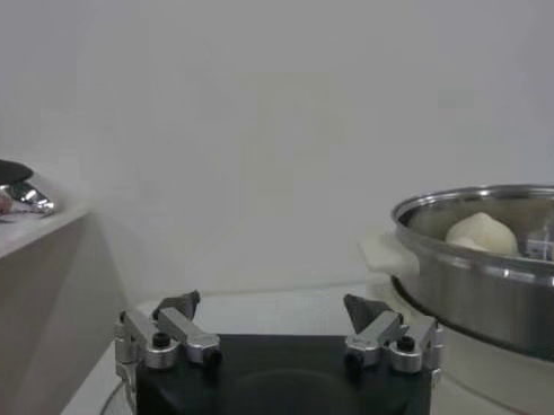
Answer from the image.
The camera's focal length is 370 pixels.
| the steamer at (506, 293) range from camera | 26.9 cm |
| depth to the spot at pixel (538, 42) | 65.1 cm |
| est. distance the steamer at (506, 293) to the spot at pixel (94, 358) | 80.9 cm |
| the spot at pixel (87, 224) or the spot at pixel (492, 367) in front | The spot at pixel (492, 367) |
| the spot at pixel (137, 206) camera distance | 71.0 cm |
| camera depth of the spot at pixel (131, 124) | 67.4 cm |
